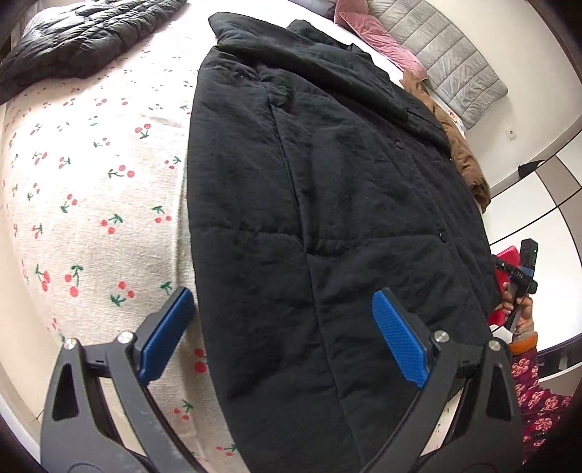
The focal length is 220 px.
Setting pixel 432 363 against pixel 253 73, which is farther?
pixel 253 73

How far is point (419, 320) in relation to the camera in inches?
3.09

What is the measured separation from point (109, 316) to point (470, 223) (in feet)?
1.715

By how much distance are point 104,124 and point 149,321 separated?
167 mm

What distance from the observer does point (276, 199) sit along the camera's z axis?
14.9 cm

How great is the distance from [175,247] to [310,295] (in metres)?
0.085

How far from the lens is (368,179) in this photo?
0.203 m

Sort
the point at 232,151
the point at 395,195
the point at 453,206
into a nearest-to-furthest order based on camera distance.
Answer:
the point at 232,151
the point at 395,195
the point at 453,206

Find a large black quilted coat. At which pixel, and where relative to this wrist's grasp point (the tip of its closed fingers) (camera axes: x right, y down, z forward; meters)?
(327,218), offset (0.034, -0.043, 0.033)

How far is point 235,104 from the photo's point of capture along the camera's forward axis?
0.574 feet

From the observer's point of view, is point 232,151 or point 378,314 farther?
point 232,151

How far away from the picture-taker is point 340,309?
12.8cm

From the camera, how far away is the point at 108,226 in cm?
10.8

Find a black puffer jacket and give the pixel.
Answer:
(80, 39)

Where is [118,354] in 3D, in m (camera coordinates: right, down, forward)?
(-0.056, 0.043, 0.052)

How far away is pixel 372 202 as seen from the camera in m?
0.193

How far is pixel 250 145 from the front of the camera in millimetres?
162

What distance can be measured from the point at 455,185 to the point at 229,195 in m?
0.446

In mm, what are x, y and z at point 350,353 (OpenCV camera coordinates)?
(40, 73, 113)
